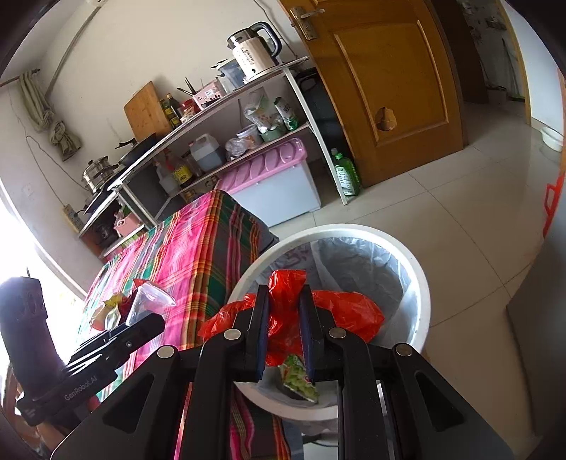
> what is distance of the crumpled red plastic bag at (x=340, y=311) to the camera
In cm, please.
12.5 cm
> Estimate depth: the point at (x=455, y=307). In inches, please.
18.9 in
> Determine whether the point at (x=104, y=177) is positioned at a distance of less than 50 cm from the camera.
No
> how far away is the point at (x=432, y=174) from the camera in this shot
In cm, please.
91.9 cm
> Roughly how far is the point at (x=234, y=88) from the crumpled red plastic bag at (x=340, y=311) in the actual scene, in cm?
111.8 cm
